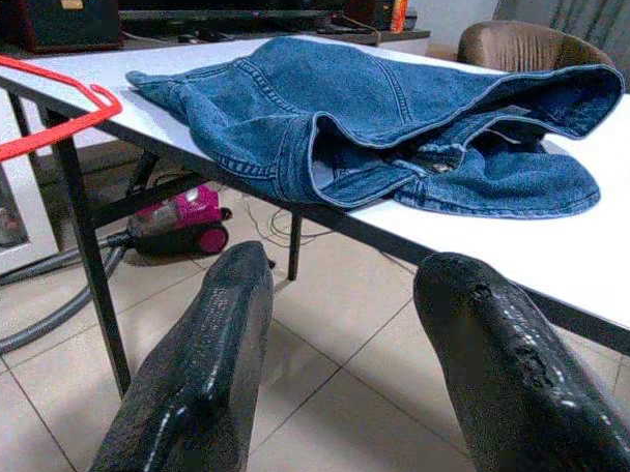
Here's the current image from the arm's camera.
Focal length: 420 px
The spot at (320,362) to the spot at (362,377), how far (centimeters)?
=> 10 cm
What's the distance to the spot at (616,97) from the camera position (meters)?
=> 0.35 m
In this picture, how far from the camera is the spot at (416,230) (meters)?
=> 0.26 m
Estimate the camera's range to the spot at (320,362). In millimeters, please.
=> 1011 mm
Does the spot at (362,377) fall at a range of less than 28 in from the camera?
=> No
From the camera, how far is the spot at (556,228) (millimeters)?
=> 282 mm
